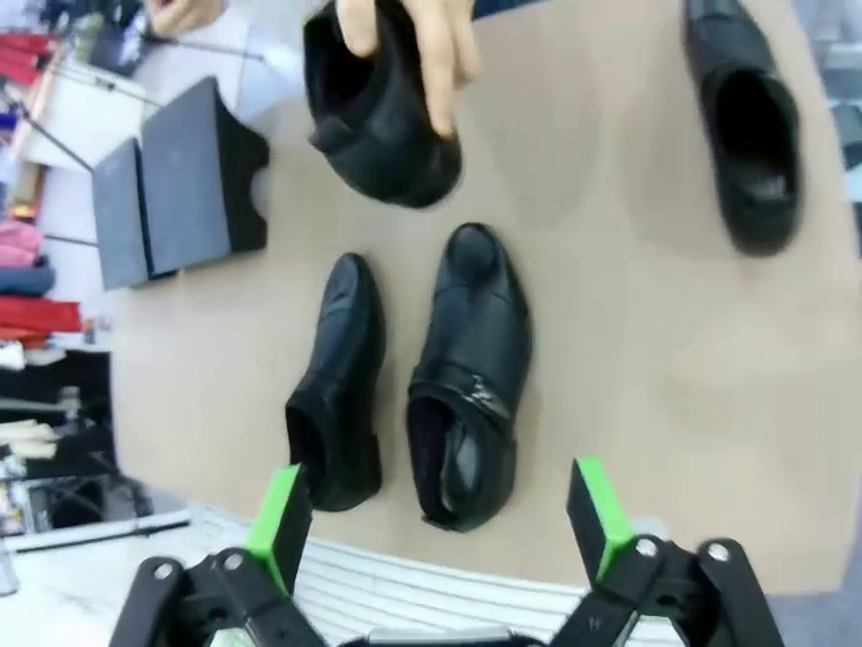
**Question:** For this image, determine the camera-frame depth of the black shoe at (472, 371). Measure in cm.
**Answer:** about 39.5 centimetres

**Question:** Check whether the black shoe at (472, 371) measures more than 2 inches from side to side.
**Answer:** yes

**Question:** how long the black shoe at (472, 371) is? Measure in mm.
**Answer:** about 261 millimetres

